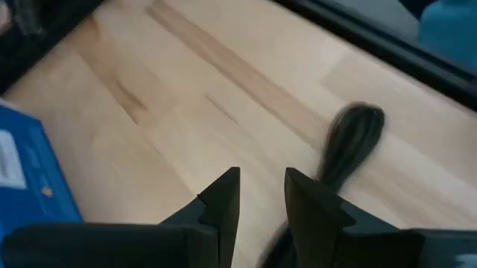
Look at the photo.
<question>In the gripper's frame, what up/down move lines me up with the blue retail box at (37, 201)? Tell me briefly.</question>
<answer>You'd move 6.2 cm down.</answer>
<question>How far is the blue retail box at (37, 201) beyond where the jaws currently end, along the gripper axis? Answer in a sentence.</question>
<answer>The fingertips would draw level with the blue retail box at (37, 201) after a forward move of 6.9 cm.</answer>
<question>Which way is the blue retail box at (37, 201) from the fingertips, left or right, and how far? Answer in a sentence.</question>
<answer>The sideways correction needed to align the end effector with the blue retail box at (37, 201) is 17.7 cm left.</answer>
